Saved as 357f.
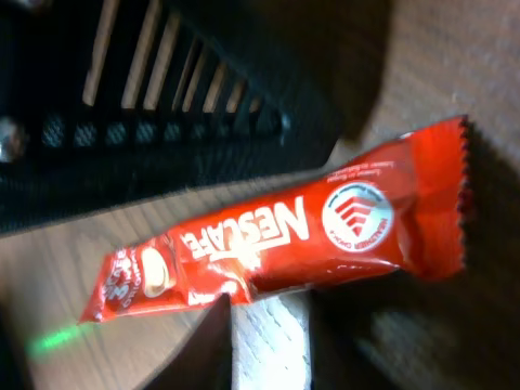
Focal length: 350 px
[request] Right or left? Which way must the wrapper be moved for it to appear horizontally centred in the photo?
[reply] left
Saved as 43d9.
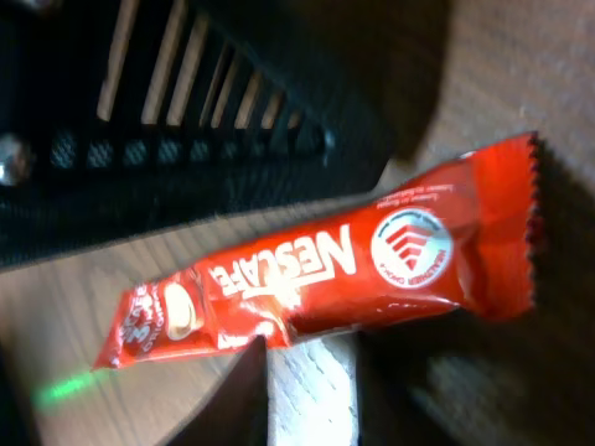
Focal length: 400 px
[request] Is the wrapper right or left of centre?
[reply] right
